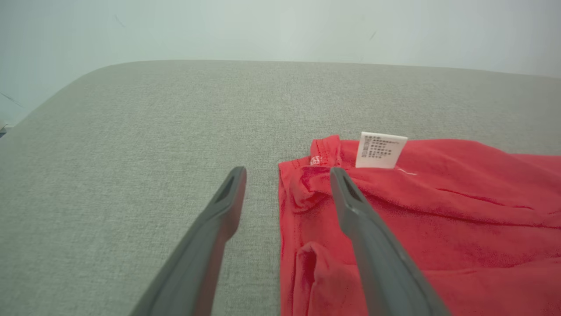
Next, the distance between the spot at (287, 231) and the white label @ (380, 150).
3.2in
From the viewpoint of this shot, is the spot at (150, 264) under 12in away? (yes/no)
yes
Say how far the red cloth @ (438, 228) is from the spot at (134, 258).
8.2in
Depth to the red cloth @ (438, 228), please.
5.7in
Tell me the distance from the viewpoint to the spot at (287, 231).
5.7in
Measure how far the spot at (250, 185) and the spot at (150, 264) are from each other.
3.4in
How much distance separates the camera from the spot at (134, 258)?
5.4in
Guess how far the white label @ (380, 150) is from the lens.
5.5in
